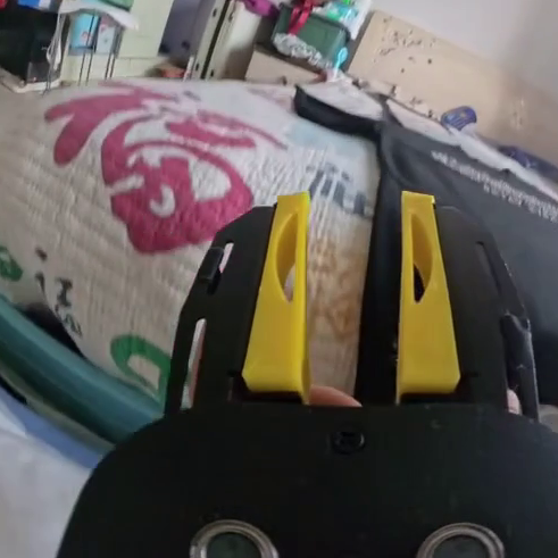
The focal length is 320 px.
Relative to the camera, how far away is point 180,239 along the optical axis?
273 millimetres

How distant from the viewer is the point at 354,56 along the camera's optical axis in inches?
98.67

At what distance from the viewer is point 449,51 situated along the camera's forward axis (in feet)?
7.235

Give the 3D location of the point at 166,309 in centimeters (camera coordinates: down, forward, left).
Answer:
(2.8, 27.0, 9.4)

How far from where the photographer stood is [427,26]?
7.075 ft

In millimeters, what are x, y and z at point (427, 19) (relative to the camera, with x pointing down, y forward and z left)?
(-2435, 2121, -1336)

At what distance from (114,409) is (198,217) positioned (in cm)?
34.3

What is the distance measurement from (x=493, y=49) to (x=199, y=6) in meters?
3.223

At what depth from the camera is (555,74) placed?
1.916 metres

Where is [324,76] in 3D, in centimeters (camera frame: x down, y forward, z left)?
(-153.1, 210.4, -29.5)

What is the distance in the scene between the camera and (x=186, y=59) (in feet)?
9.394

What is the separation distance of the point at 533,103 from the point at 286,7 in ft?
8.824

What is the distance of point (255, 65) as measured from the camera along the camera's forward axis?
221.1 centimetres

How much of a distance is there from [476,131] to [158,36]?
3.347 m

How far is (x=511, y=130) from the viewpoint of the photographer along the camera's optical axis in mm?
2380

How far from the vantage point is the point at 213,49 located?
245.9cm

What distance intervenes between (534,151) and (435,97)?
1.266m

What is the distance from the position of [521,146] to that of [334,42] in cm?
219.8
